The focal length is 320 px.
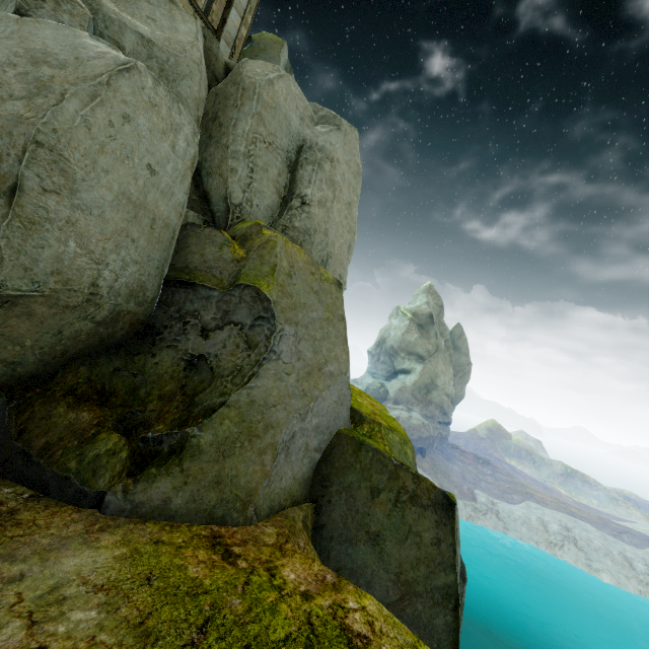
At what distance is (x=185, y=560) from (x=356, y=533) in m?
4.08

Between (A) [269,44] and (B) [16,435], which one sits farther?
(A) [269,44]

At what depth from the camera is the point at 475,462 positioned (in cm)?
5300

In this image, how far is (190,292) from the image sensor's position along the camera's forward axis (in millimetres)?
7797

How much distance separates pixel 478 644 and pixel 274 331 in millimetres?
34951

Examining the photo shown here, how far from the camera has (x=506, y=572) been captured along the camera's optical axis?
102 feet

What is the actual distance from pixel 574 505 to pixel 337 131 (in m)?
61.7

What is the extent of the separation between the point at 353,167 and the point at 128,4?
10282 millimetres

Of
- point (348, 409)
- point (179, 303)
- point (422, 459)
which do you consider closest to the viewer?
point (179, 303)

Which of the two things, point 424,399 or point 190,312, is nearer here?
point 190,312

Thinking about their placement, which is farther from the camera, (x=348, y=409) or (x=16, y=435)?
(x=348, y=409)

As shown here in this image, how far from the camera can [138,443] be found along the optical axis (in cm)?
602

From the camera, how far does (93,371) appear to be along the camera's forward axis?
657 cm

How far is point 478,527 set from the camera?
37.0 meters

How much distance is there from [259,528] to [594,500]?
2866 inches

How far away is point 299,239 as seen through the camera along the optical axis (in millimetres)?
12250

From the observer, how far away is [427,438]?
45.7 meters

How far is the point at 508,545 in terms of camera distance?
35625 mm

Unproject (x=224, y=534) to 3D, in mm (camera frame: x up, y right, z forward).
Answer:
(-3564, -1692, 5496)

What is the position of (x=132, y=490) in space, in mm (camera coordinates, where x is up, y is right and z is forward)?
(-2744, -3181, 5371)

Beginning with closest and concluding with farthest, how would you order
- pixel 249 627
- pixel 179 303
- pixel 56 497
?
pixel 249 627 → pixel 56 497 → pixel 179 303

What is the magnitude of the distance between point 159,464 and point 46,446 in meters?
1.81

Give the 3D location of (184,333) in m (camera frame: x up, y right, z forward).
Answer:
(-0.20, -3.31, 7.64)
